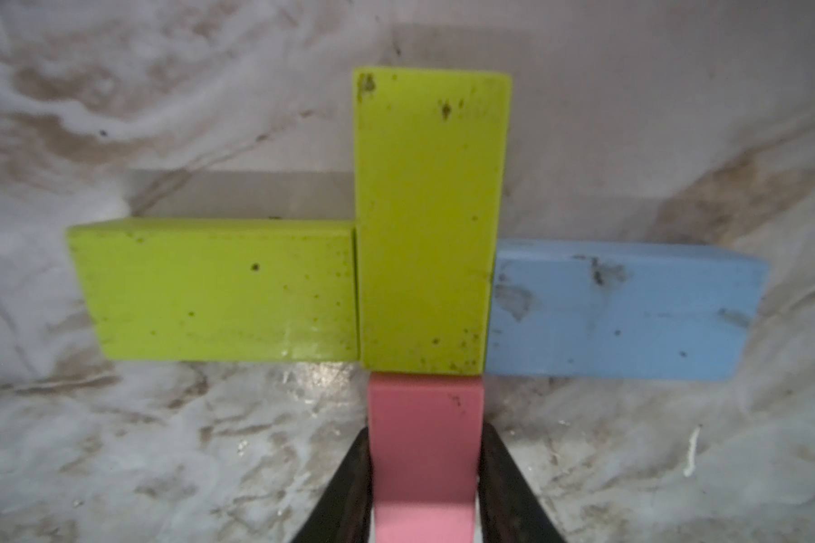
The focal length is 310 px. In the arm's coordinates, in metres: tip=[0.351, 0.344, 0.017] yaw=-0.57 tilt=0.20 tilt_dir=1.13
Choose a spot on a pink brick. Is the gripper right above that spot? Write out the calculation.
Pink brick: pixel (426, 437)
Spot straight below the gripper: (430, 443)
Gap right in the image: about -0.001 m
Gap up in the image: about 0.017 m
Image right, in the arm's axes = (cos(yaw), sin(yaw)) = (cos(-0.57), sin(-0.57)) = (0.842, -0.540)
Image up, in the arm's axes = (-sin(yaw), cos(yaw)) = (0.540, 0.842)
Move = gap right * image right + gap up * image up = -0.001 * (0.842, -0.540) + 0.017 * (0.540, 0.842) = (0.008, 0.015) m
New position = tip + move = (0.351, 0.344) + (0.008, 0.015) = (0.359, 0.359) m
Distance to move = sqrt(0.008^2 + 0.015^2) = 0.017 m
Lined up (within 0.02 m)? 0.017 < 0.02, so yes
